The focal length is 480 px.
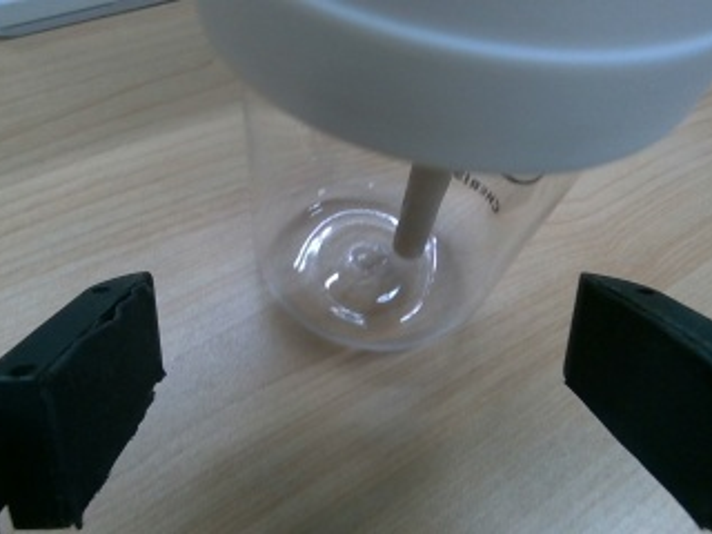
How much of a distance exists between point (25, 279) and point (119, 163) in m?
0.053

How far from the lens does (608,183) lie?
19.5 centimetres

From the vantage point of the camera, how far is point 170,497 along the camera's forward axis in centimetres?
11.4

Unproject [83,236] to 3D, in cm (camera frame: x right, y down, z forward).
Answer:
(-8.9, -1.0, 15.0)

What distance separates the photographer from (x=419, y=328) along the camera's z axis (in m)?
0.149

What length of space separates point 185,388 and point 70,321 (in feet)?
0.209

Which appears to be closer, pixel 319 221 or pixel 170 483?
pixel 170 483

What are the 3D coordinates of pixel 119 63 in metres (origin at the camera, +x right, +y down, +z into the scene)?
(-0.101, -0.087, 0.197)

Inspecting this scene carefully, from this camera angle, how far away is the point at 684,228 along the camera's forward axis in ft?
0.615

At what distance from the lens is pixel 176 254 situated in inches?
5.94

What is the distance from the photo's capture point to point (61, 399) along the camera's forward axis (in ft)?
0.199

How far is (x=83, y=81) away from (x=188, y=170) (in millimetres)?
67

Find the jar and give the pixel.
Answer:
(399, 234)

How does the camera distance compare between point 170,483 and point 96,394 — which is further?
point 170,483

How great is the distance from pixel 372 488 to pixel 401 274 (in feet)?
0.214

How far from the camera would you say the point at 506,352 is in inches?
5.87

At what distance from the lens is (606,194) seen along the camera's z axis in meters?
0.192
